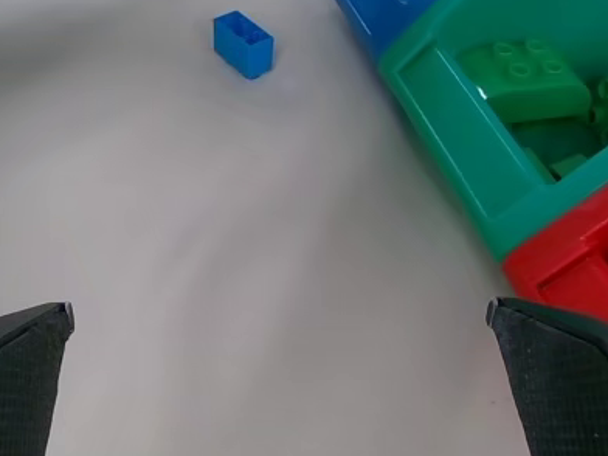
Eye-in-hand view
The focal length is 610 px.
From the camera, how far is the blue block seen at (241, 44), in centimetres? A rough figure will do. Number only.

32

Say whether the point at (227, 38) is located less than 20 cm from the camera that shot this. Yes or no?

No.

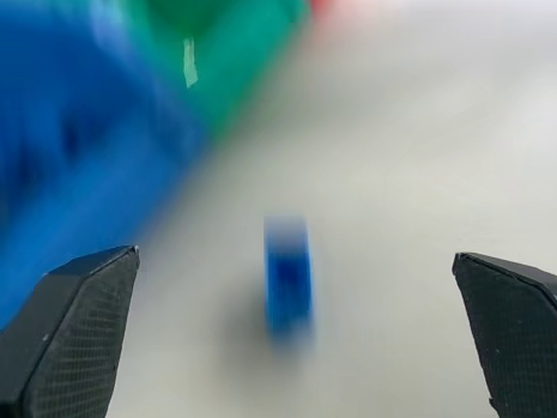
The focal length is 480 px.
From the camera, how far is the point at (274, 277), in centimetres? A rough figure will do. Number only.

17

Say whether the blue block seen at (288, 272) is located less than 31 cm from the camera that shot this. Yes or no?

Yes.

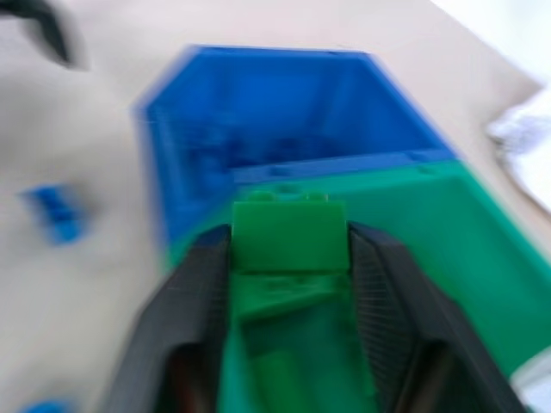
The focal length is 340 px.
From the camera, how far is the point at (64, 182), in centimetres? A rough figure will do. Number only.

24

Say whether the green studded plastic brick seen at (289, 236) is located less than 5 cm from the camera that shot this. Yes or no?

No.

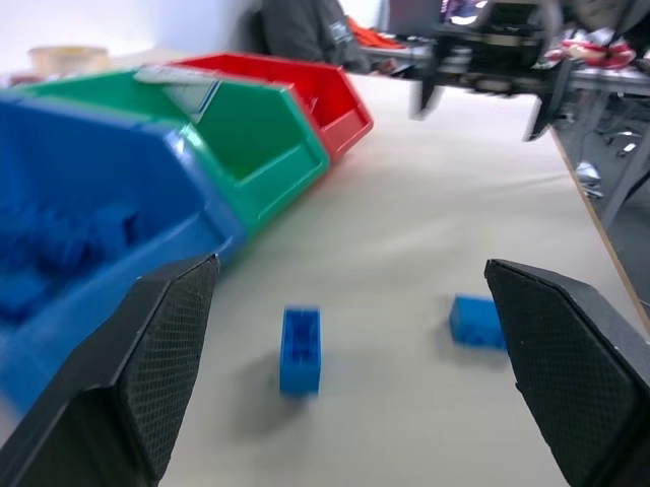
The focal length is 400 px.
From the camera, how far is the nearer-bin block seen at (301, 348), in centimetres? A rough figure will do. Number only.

16

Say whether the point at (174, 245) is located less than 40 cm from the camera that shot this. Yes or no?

Yes.

